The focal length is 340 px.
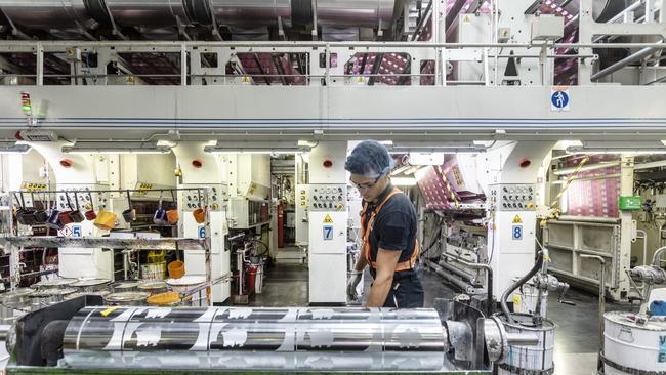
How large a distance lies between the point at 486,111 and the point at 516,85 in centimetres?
76

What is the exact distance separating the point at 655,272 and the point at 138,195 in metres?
7.36

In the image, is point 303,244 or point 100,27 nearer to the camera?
point 100,27

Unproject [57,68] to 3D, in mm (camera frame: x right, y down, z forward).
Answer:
(-4590, -1991, 5648)

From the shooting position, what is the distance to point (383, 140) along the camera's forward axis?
4.19m

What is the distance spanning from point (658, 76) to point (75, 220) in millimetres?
7645

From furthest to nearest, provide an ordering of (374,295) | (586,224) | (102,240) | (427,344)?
(586,224), (102,240), (374,295), (427,344)

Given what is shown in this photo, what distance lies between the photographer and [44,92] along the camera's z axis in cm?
373

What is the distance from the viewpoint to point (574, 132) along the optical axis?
12.6 ft

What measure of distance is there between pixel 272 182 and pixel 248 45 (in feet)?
22.3

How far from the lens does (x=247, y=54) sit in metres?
5.34

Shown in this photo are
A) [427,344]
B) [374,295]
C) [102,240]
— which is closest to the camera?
[427,344]

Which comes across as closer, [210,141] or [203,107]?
[203,107]

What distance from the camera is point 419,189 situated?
8.30 m

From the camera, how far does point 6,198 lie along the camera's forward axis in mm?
3729

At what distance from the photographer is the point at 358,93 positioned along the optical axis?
3.79 m

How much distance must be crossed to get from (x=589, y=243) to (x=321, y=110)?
236 inches

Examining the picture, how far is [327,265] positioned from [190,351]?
147 inches

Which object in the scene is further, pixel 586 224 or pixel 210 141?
pixel 586 224

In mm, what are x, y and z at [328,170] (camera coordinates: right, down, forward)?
(-67, -244, 4895)

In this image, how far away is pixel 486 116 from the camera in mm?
3789

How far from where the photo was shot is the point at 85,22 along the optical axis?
4.29 meters

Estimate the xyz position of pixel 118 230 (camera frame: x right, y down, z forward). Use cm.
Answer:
(-378, 75, 596)
